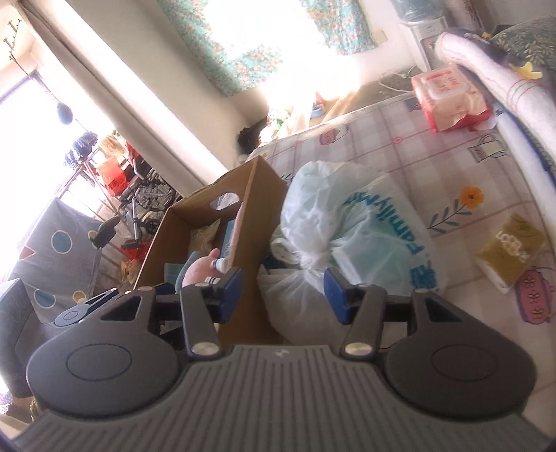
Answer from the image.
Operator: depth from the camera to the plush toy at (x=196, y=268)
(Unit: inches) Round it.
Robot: around 17 inches
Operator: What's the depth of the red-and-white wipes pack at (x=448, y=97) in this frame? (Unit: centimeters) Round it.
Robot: around 34 centimeters
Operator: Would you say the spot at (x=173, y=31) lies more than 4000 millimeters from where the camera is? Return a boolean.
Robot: false
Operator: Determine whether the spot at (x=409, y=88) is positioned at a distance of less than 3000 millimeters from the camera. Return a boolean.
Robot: true
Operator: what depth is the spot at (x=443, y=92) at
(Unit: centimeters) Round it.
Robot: around 35 centimeters
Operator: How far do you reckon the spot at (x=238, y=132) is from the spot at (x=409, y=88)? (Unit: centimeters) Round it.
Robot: around 128 centimeters
